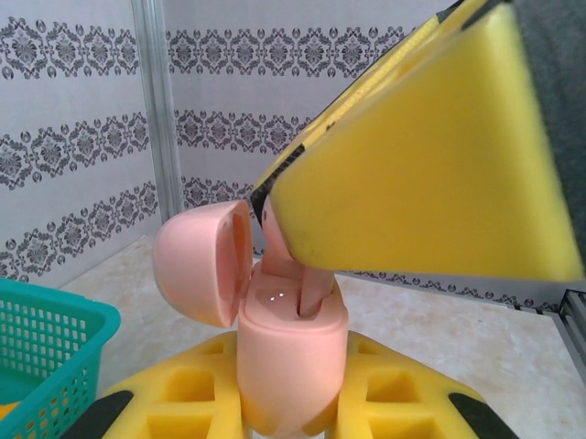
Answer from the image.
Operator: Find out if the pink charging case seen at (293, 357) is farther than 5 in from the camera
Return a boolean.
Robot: false
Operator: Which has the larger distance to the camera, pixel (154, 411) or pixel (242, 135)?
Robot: pixel (242, 135)
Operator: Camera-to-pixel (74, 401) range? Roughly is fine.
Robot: 13 in
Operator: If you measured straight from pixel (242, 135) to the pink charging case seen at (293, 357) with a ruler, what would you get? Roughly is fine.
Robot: 25 in
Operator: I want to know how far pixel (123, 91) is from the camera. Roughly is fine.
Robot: 24 in
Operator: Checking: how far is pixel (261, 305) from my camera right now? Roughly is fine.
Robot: 3 in
